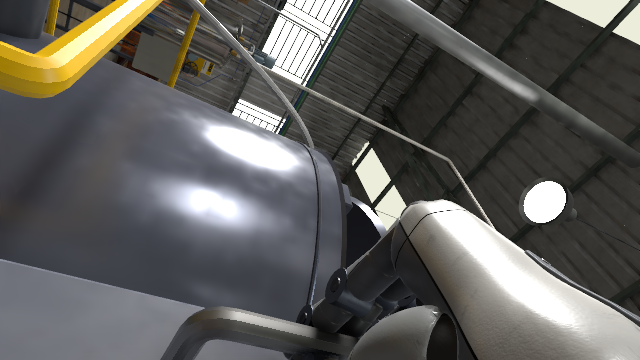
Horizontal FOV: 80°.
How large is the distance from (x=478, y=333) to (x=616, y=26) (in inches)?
272.56

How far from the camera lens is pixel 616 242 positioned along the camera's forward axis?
4718 millimetres

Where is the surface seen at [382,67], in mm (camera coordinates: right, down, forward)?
(1381, -2486, 8464)

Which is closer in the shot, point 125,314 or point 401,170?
point 125,314

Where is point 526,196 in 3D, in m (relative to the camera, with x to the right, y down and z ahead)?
(1.999, 0.160, 3.707)

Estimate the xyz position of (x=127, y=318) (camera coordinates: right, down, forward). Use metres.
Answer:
(-0.086, 0.062, 0.171)

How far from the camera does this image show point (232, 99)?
837.1cm

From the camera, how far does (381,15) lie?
7802 millimetres

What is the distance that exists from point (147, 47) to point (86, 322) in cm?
425.4

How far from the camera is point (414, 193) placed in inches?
306.50

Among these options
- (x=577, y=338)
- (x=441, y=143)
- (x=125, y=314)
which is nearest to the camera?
(x=577, y=338)

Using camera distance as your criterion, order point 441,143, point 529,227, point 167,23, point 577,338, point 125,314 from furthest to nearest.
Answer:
1. point 441,143
2. point 529,227
3. point 167,23
4. point 125,314
5. point 577,338

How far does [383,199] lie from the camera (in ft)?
28.02

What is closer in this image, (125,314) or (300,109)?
(125,314)

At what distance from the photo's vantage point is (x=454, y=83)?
7.57 m

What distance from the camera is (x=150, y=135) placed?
51.1 centimetres

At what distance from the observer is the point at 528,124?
6.06 metres

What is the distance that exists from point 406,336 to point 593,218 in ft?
19.88

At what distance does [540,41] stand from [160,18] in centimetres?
586.1

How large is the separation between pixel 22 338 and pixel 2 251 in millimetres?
306

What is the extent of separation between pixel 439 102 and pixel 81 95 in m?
7.93

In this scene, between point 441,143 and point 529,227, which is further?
point 441,143

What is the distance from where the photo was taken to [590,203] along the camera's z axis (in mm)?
5074
